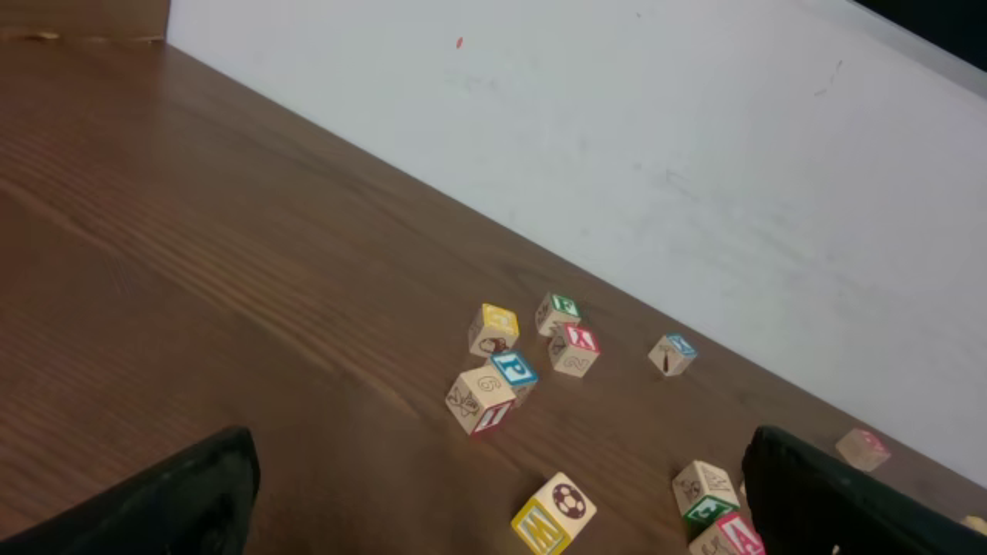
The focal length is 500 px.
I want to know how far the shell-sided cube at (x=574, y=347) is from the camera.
41.5cm
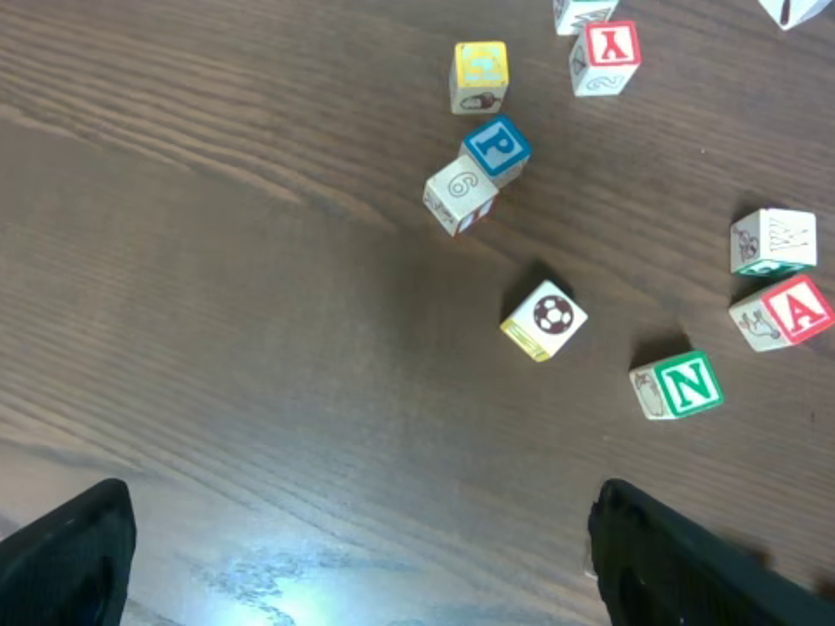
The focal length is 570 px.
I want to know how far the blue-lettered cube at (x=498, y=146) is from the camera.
32.5cm
